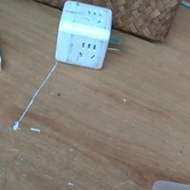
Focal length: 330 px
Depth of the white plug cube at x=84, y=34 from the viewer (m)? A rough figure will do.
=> roughly 0.36 m
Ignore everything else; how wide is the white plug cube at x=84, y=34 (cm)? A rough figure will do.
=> roughly 6 cm
